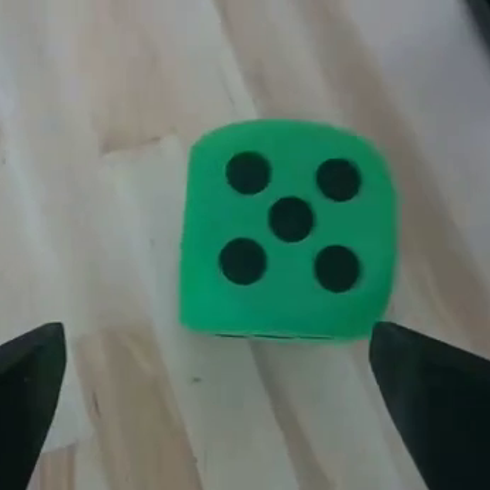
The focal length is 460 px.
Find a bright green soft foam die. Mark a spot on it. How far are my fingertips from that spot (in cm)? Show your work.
Where the fingertips would meet: at (222, 339), depth ≈ 11.0 cm
Bright green soft foam die: at (291, 203), depth ≈ 16.1 cm
Ahead = object depth - fingertip depth = 16.1 - 11.0 = 5.1 cm
Right of the fingertips ≈ 2.9 cm
Down from the fingertips ≈ -3.9 cm
Total distance = sqrt(ahead^2 + right^2 + down^2) = sqrt(5.1^2 + 2.9^2 + (-3.9)^2) = 7.0 cm
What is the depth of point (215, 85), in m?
0.259
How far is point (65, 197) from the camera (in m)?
0.248
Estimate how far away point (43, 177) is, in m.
0.251
